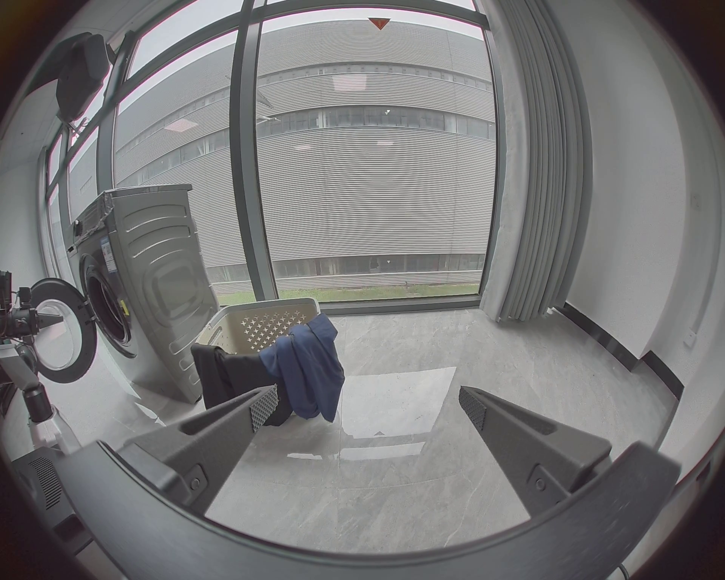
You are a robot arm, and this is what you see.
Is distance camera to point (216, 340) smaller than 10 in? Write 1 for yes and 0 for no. 0
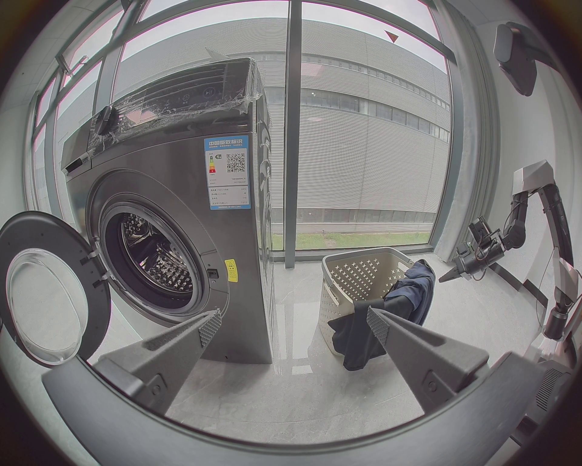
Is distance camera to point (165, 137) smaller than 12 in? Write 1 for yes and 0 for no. 1
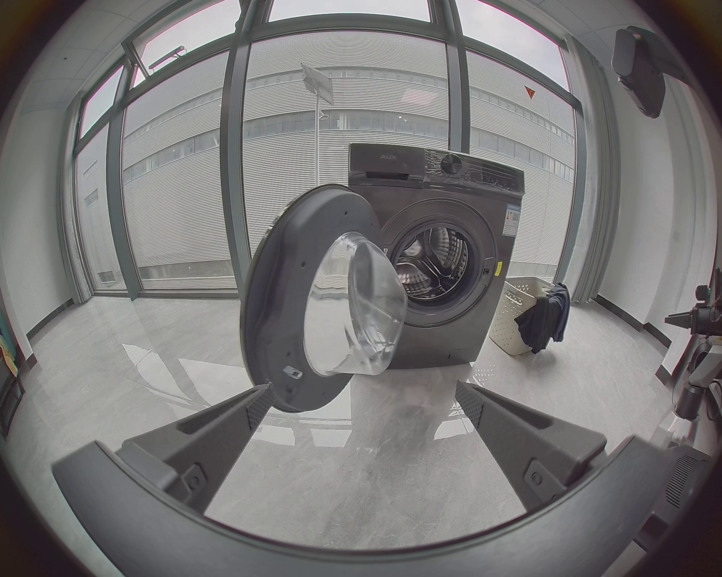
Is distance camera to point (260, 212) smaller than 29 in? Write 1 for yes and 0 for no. 0
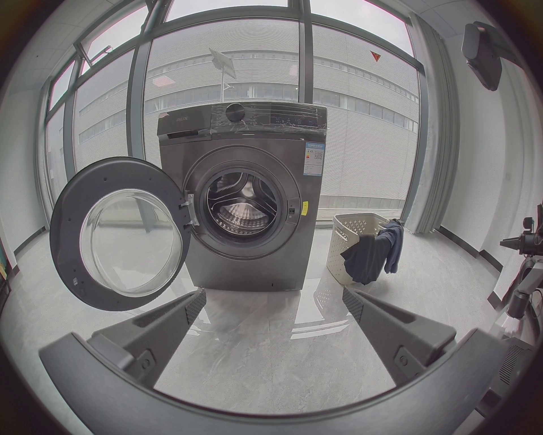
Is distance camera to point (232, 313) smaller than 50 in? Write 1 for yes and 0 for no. 1
